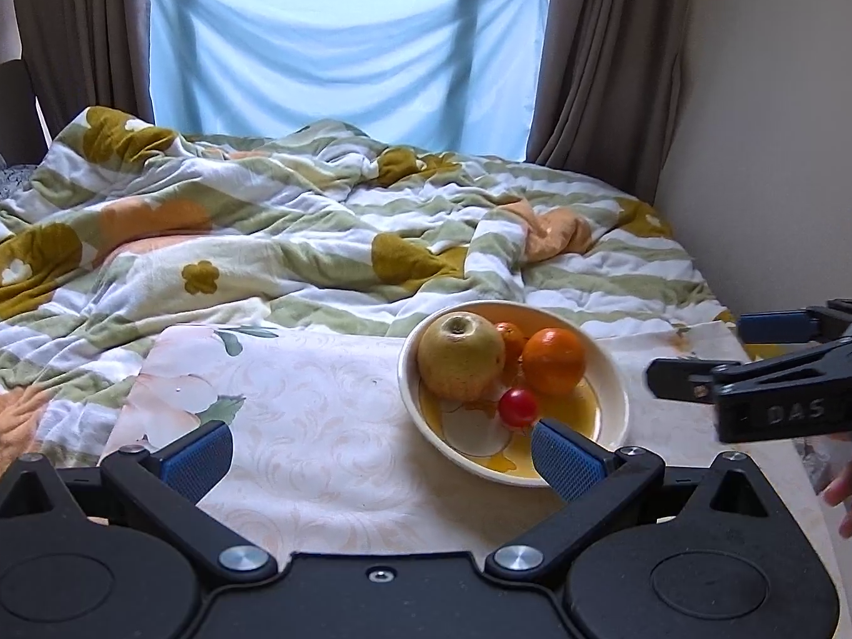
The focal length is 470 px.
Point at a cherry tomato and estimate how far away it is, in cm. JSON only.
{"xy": [517, 404], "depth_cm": 34.2}
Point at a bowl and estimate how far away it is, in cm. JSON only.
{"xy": [469, 435], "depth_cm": 34.5}
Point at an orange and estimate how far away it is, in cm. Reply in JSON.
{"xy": [552, 354], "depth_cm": 35.9}
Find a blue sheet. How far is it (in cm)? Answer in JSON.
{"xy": [424, 54], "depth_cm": 130.7}
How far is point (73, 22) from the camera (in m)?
0.958
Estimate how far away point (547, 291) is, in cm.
83.2
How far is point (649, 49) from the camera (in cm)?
106.9
